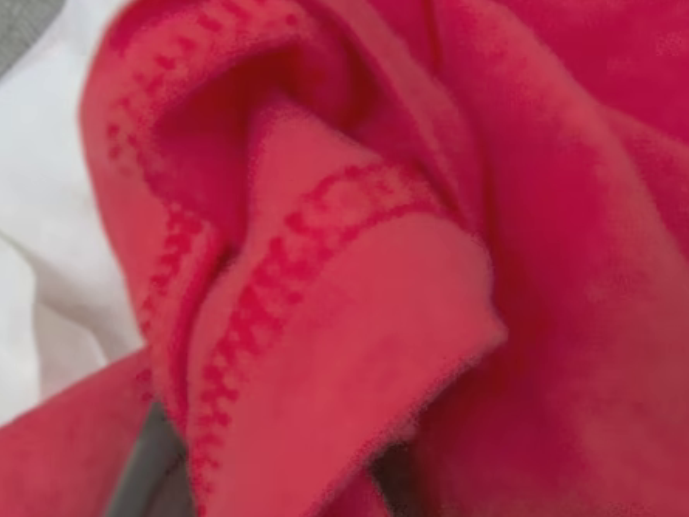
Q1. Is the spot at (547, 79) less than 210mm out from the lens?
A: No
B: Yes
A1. B

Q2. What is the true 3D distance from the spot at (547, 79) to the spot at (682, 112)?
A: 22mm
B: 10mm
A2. A

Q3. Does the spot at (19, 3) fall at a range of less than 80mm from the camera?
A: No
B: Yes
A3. A

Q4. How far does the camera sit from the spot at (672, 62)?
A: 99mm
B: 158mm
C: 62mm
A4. A

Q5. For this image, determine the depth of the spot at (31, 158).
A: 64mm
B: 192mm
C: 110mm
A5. C

